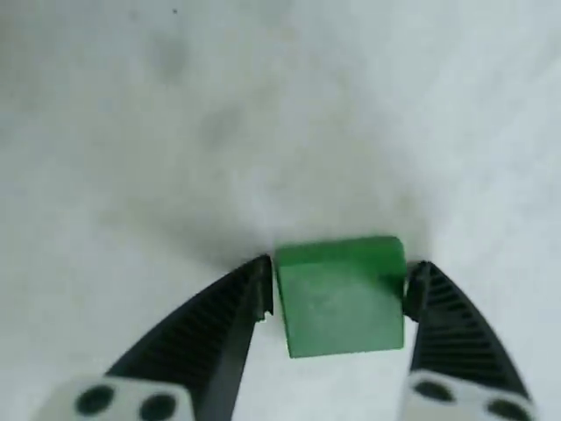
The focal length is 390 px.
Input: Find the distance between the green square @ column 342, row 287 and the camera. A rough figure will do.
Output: Around 12 centimetres
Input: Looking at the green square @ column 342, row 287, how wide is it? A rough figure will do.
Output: Around 4 centimetres
